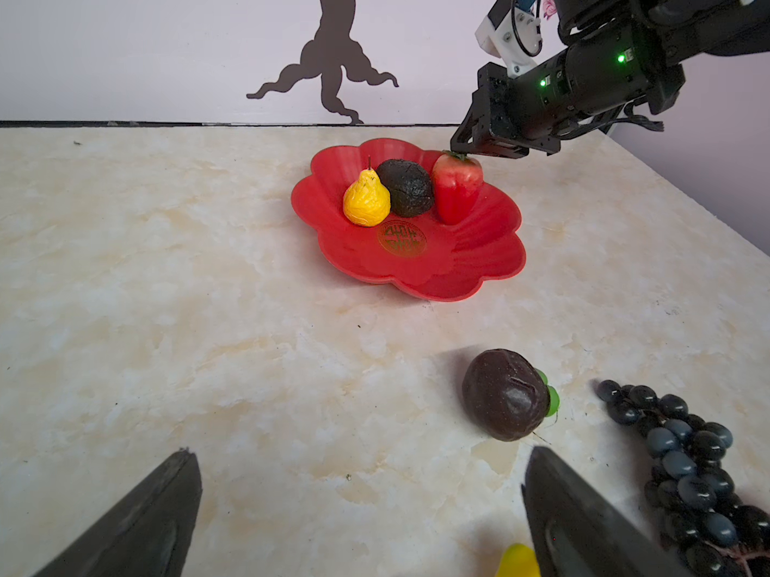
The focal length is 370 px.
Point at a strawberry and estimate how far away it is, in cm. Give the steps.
Position in the image: (455, 171)
Opposite edges: (432, 180), (477, 197)
Size in the image = sqrt((477 - 432)^2 + (197 - 180)^2) = 48 px
True size ≈ 5.6 cm
Distance from the camera = focal length * true size / size in the image = 370 * 5.6 / 48 = 43.2 cm
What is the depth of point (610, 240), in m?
0.50
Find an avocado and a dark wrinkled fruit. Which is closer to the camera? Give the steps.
Avocado: pixel (404, 178), depth ≈ 42.4 cm
Dark wrinkled fruit: pixel (506, 397), depth ≈ 26.0 cm
Depths: 26.0 < 42.4
Closer to the camera: dark wrinkled fruit
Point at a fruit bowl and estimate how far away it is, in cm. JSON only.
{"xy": [437, 259], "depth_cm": 41.4}
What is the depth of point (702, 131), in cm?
64.3
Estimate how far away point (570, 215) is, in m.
0.52
